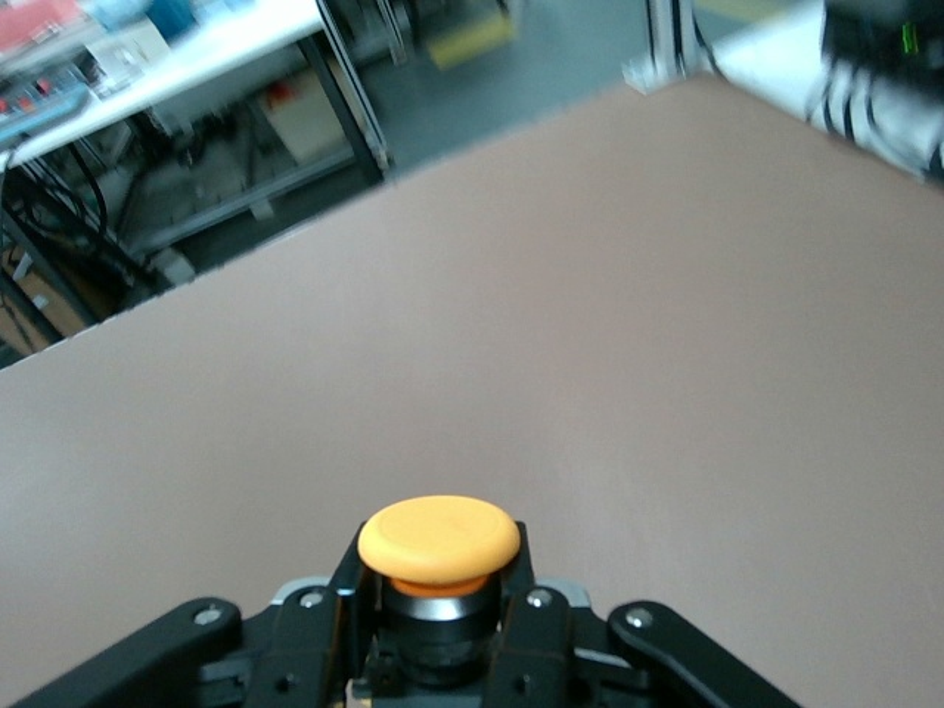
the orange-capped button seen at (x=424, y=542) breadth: 1.5 inches
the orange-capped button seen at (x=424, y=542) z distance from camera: 5.1 inches
